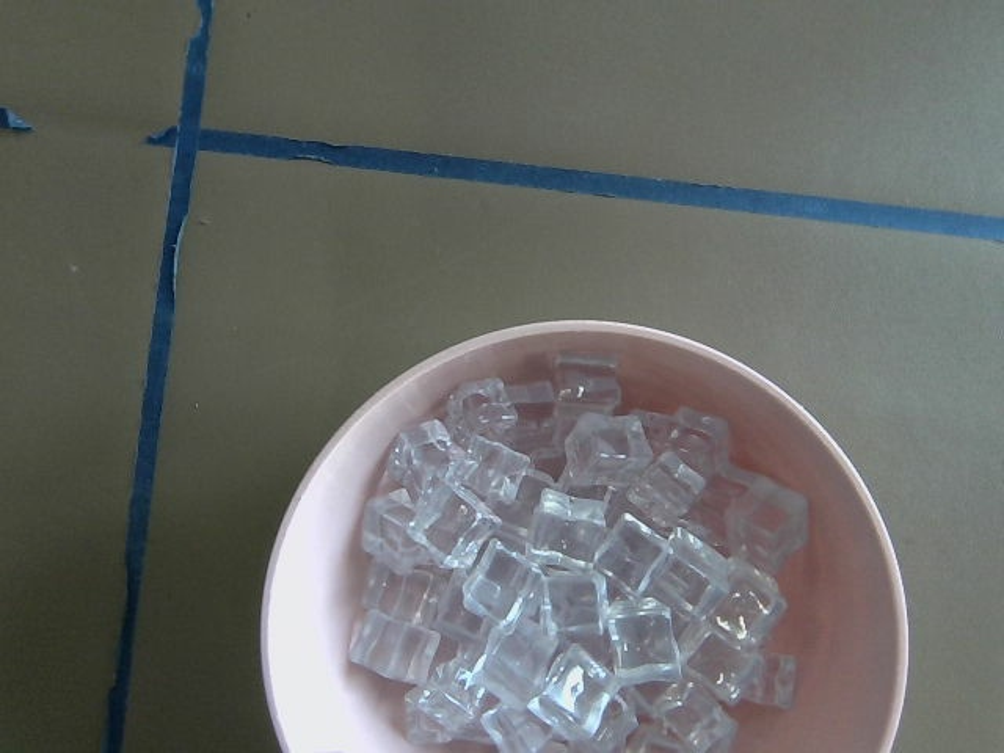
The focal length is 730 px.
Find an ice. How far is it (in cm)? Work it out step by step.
Pixel: (388, 647)
Edges: (355, 635), (431, 661)
Apparent size = √((431 - 355)² + (661 - 635)²) = 80 px
Physical size ≈ 3.1 cm
Depth = focal length · physical size / apparent size = 730 · 3.1 / 80 = 28.3 cm
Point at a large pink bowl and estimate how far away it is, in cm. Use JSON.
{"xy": [844, 620], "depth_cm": 24.8}
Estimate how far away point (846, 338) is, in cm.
31.9
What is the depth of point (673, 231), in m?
0.322
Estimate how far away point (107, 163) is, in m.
0.333
